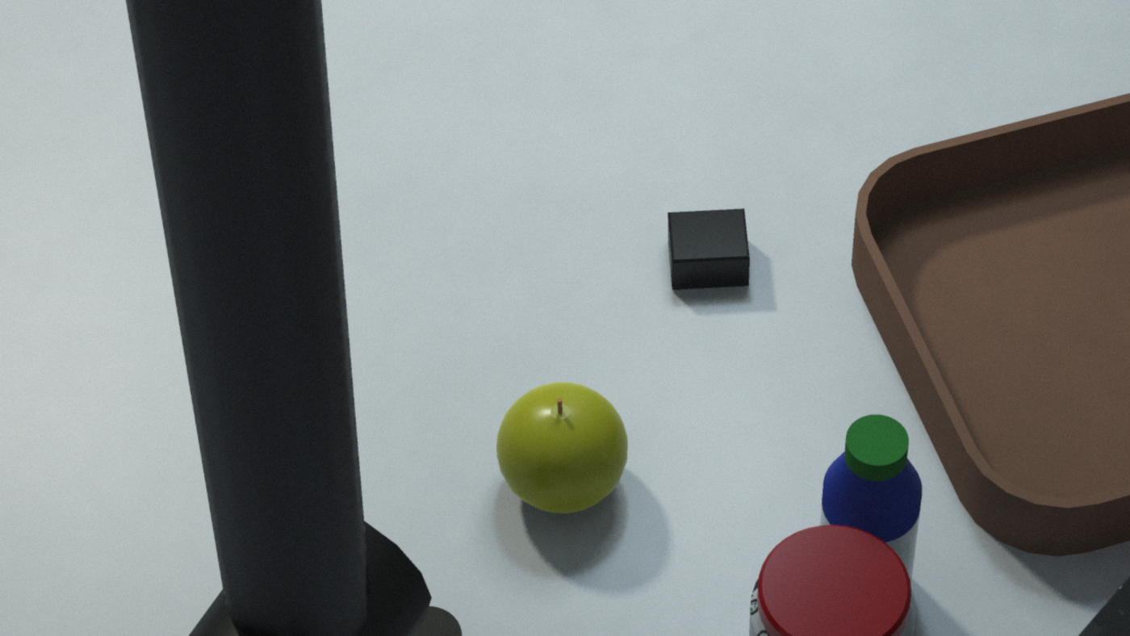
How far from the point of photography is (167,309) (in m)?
1.533

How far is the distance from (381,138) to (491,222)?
9.3cm

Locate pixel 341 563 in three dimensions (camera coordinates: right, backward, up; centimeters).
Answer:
(-9.2, -112.9, -10.1)

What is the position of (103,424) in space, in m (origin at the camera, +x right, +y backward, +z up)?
(-0.250, -1.485, -0.058)

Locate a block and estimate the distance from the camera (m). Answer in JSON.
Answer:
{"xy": [708, 248], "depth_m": 1.513}

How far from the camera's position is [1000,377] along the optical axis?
1481 mm

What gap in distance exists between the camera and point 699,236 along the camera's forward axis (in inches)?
59.81

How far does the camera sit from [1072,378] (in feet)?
4.852

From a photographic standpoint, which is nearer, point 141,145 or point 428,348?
point 428,348

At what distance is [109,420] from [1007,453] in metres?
0.484

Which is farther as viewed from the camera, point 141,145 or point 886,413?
point 141,145

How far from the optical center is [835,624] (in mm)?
1267

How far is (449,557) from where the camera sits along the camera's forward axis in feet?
4.673

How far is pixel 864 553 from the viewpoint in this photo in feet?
4.234

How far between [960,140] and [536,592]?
359mm

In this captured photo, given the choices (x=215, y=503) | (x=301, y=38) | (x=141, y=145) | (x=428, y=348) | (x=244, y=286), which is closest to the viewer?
(x=301, y=38)

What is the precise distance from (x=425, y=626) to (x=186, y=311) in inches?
16.30

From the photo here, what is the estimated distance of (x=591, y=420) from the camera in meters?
1.401
